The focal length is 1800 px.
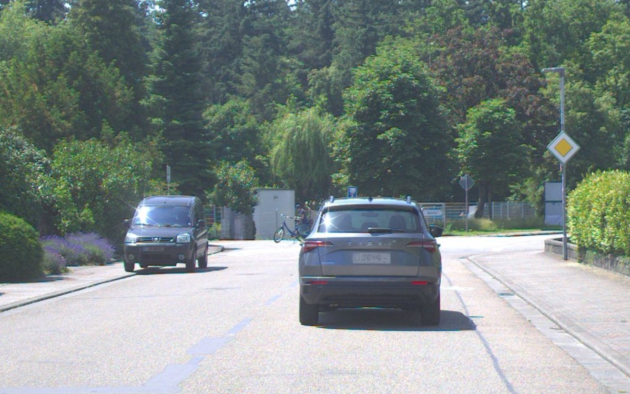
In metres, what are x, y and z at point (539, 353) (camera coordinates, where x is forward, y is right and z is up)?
(18.35, 2.29, -1.59)

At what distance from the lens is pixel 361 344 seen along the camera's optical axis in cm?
1938

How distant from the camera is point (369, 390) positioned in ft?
48.0

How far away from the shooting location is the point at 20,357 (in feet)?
57.9

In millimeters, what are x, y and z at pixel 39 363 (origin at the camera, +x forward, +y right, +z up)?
(16989, -2584, -1557)

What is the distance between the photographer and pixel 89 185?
2007 inches

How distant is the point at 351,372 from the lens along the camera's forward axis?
1601 centimetres

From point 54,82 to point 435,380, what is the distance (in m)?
48.2

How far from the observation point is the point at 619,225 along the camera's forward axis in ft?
117

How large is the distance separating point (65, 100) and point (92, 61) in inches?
68.8

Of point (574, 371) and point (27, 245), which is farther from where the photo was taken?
point (27, 245)

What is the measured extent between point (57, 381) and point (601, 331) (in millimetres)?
7945

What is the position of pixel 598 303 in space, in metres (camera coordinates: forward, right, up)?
(26.51, 4.19, -1.57)

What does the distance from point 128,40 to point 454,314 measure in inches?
1735

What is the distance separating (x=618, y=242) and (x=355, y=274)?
1515 centimetres

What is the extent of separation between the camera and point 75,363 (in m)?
16.9

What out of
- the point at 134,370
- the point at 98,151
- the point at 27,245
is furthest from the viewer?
the point at 98,151

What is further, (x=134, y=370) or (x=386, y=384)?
(x=134, y=370)

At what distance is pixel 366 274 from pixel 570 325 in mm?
3015

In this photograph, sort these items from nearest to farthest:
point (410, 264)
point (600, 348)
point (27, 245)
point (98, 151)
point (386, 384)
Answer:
point (386, 384), point (600, 348), point (410, 264), point (27, 245), point (98, 151)

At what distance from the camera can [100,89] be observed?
6476 centimetres

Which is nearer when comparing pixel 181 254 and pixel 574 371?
pixel 574 371

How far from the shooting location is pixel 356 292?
844 inches
